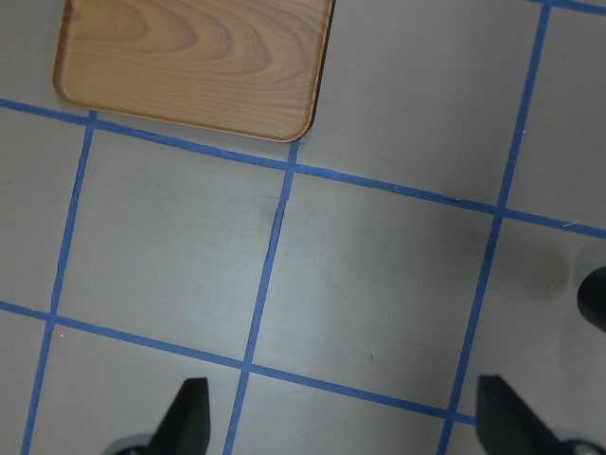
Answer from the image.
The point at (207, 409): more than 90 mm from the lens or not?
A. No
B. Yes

B

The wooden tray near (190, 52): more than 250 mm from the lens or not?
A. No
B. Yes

B

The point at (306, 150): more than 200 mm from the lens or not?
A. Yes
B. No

A

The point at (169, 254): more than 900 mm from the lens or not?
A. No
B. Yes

A

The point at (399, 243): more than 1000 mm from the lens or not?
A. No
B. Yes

A

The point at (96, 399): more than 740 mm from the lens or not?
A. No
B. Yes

A

